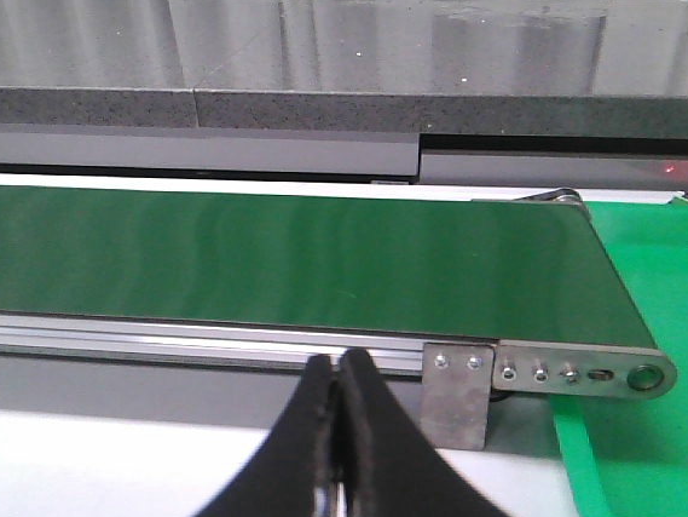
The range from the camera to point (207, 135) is 60.4cm.
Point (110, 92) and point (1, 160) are 16.8cm apart.
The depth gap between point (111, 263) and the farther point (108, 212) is 5.6cm.
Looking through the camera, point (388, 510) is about 6.7cm away.
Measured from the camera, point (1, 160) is 64.2cm away.
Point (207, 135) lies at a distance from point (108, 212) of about 22.1cm.
